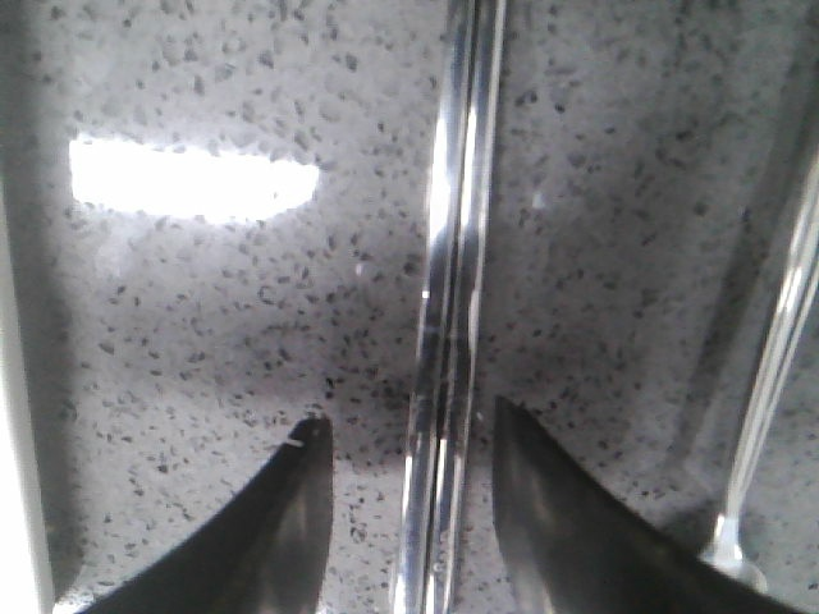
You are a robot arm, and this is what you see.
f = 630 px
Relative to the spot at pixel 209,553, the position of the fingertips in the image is higher.
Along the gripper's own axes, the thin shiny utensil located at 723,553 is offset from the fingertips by 2.7 inches right, 1.3 inches down and 0.6 inches forward.
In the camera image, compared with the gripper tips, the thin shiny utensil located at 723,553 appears lower.
